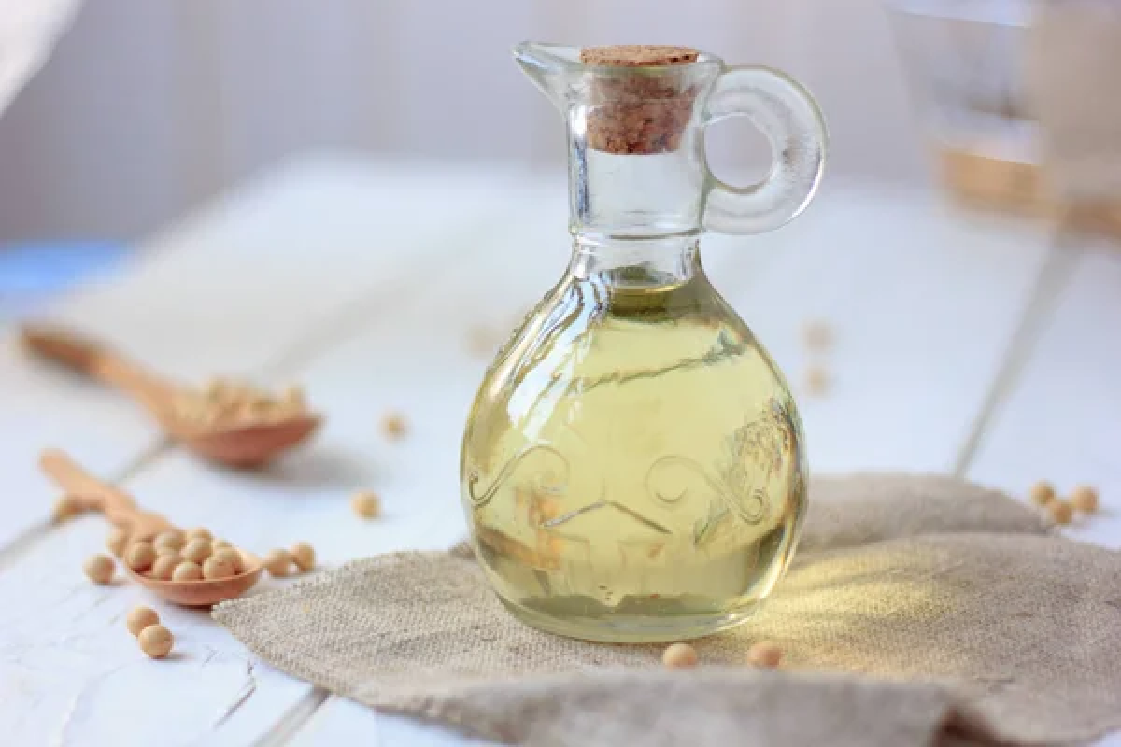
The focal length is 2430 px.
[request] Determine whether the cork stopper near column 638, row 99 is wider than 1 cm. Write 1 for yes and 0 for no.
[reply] 1
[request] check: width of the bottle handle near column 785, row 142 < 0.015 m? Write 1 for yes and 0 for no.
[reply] 0
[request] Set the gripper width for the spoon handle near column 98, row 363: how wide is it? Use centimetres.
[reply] 1.1 cm
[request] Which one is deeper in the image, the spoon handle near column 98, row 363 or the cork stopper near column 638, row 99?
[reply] the spoon handle
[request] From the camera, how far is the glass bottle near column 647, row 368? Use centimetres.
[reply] 53.6 cm
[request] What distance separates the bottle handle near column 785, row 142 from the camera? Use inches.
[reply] 21.5 in
